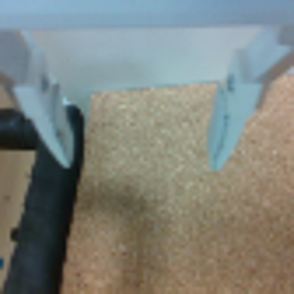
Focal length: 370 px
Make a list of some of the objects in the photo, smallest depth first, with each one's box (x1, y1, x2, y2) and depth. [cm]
- black foam tube: [4, 105, 84, 294]; 19.6 cm
- black foam tube: [0, 108, 38, 150]; 25.4 cm
- cork board: [63, 77, 294, 294]; 37.0 cm

